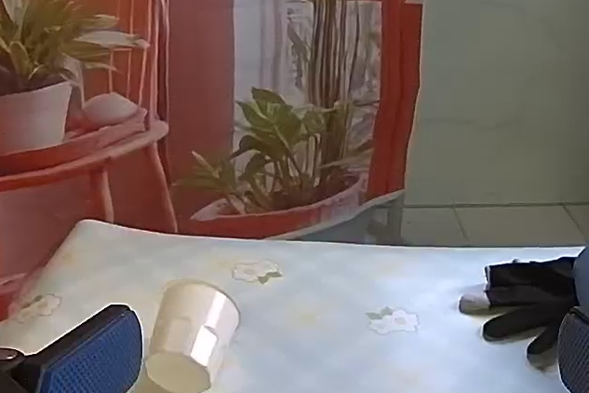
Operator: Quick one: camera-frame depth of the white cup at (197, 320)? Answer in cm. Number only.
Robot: 46.8
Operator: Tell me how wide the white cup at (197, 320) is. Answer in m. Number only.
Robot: 0.053
